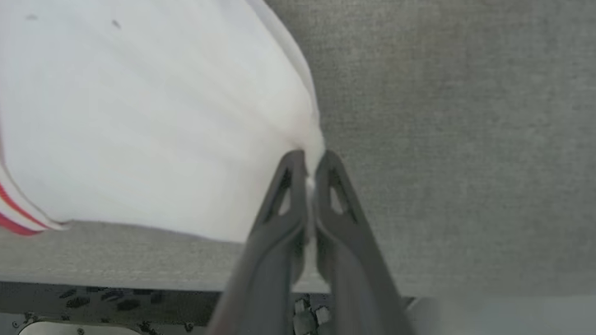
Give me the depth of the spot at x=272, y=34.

12.7 cm.

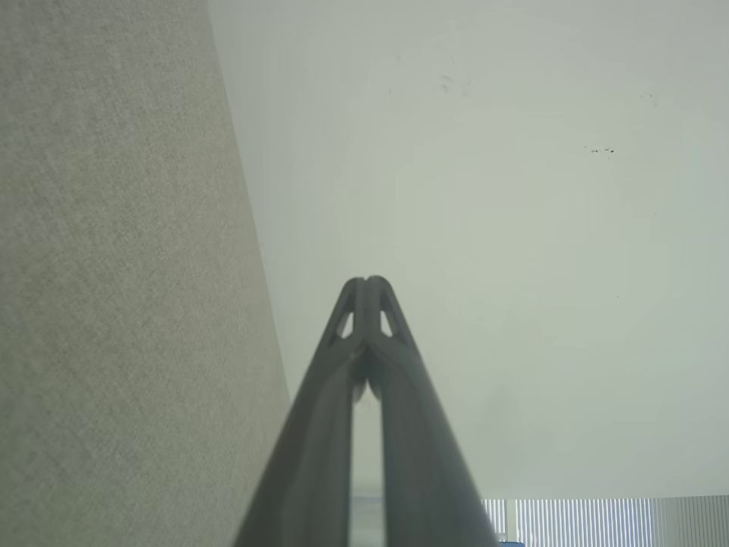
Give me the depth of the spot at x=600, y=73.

48.4 cm.

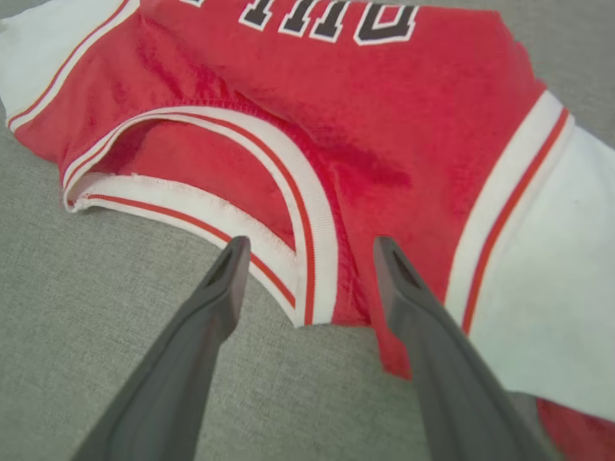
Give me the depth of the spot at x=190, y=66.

18.0 cm.

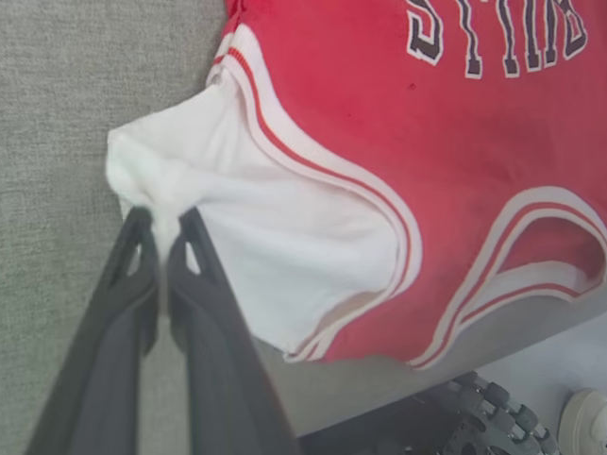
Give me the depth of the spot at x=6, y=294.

12.8 cm.

